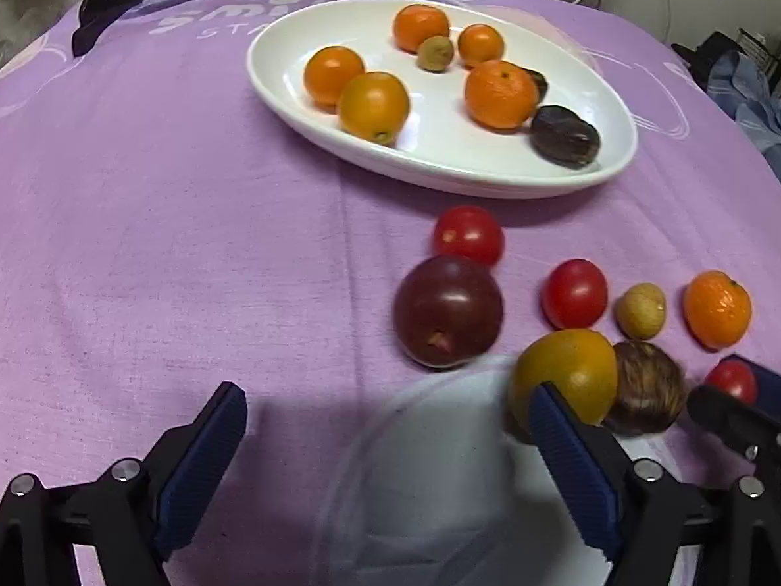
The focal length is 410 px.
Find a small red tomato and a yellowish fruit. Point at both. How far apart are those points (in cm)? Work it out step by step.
Small red tomato: at (466, 232), depth ≈ 15.2 cm
Yellowish fruit: at (576, 360), depth ≈ 11.6 cm
Gap in the image plane ≈ 5.2 cm
Depth gap = 15.2 − 11.6 = 3.6 cm
Distance = √(gap in the image plane² + depth gap²) = √(5.2² + 3.6²) = 6.3 cm
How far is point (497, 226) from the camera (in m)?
0.157
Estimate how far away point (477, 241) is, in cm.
15.2
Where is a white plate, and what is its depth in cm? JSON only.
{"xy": [441, 149], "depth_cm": 20.8}
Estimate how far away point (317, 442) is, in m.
0.125
